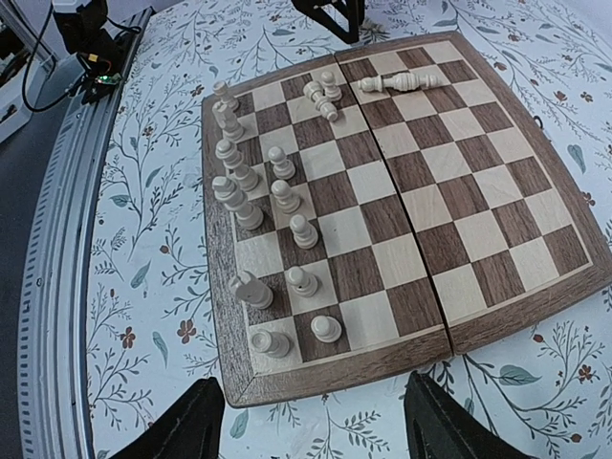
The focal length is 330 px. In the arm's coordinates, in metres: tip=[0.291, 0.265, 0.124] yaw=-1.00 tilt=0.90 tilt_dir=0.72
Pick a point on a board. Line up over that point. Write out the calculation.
Board: at (460, 236)
Going straight down, the gripper lands at: (341, 382)
Error right in the image ≈ 0.084 m
Error up in the image ≈ 0.084 m
Image right, in the arm's axes = (cos(yaw), sin(yaw)) = (cos(-1.00), sin(-1.00)) = (0.540, -0.841)
Image up, in the arm's axes = (-sin(yaw), cos(yaw)) = (0.841, 0.540)
Move = error right × image right + error up × image up = 0.084 × (0.540, -0.841) + 0.084 × (0.841, 0.540) = (0.116, -0.025) m
Target = tip + move = (0.291, 0.265) + (0.116, -0.025) = (0.407, 0.240) m
Distance to move = √(0.116² + (-0.025)²) = 0.119 m
Lined up before moving (within 0.02 m)? 0.119 ≥ 0.02, so no
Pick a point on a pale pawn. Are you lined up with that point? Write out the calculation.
Pale pawn: at (304, 233)
Going straight down, the gripper lands at: (341, 382)
Error right in the image ≈ -0.016 m
Error up in the image ≈ 0.090 m
Image right, in the arm's axes = (cos(yaw), sin(yaw)) = (cos(-1.00), sin(-1.00)) = (0.540, -0.841)
Image up, in the arm's axes = (-sin(yaw), cos(yaw)) = (0.841, 0.540)
Move = error right × image right + error up × image up = -0.016 × (0.540, -0.841) + 0.090 × (0.841, 0.540) = (0.067, 0.062) m
Target = tip + move = (0.291, 0.265) + (0.067, 0.062) = (0.358, 0.327) m
Distance to move = √(0.067² + 0.062²) = 0.091 m
Lined up (within 0.02 m)? 0.091 ≥ 0.02, so no
